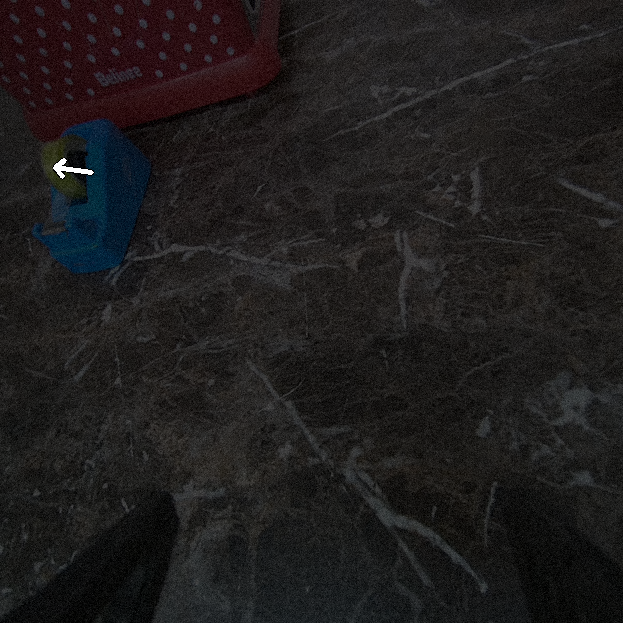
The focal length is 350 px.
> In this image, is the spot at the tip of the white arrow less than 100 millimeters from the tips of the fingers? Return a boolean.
false
